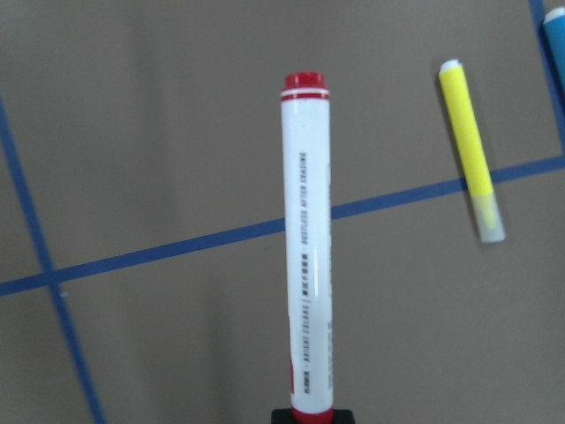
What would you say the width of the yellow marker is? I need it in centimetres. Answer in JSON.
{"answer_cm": 1.6}
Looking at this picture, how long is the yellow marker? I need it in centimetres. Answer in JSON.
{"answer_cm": 13.1}
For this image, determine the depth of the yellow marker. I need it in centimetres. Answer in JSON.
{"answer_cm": 27.7}
